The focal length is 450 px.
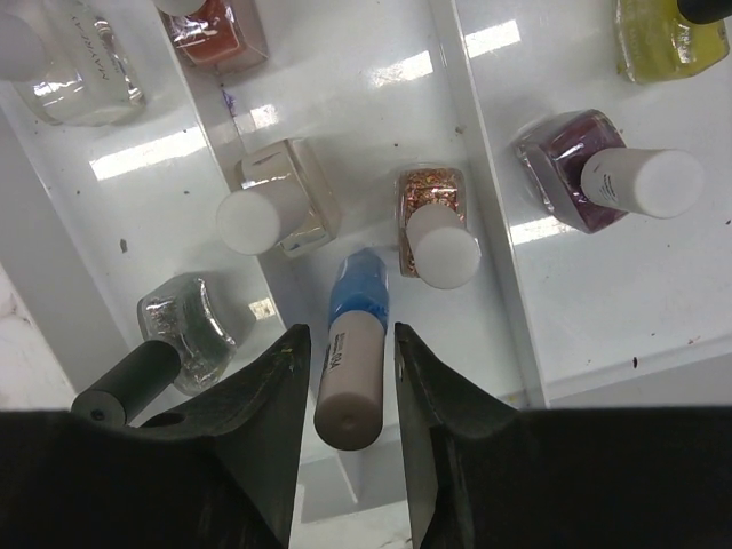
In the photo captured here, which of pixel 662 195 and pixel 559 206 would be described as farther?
pixel 559 206

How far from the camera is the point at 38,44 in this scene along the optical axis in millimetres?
119

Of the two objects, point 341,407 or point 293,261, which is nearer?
point 341,407

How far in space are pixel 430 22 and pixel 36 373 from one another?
0.219m

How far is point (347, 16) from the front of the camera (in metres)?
0.151

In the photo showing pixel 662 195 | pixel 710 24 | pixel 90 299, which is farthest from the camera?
pixel 90 299

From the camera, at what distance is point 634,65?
0.146 metres

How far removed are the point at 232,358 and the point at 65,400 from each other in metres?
0.084

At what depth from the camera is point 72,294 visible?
168 millimetres

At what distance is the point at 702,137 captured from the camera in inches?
6.34

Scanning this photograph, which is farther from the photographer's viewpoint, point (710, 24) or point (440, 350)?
point (440, 350)

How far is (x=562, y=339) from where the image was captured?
186mm

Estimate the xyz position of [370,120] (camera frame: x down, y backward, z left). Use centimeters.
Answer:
(-5.6, -16.1, 0.0)

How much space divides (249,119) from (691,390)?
0.205 metres

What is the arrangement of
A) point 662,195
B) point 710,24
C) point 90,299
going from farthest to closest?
1. point 90,299
2. point 710,24
3. point 662,195

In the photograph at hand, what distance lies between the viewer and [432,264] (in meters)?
0.105

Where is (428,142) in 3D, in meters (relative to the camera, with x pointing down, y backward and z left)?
(-0.049, -0.163, -0.022)

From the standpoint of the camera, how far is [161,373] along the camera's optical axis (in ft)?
0.456

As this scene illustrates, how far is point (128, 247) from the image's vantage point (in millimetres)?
177

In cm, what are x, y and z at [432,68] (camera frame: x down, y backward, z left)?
(-7.3, -15.6, -2.2)

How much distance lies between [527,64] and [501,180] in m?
0.040

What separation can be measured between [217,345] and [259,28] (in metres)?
0.115

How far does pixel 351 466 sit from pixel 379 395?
9.1cm
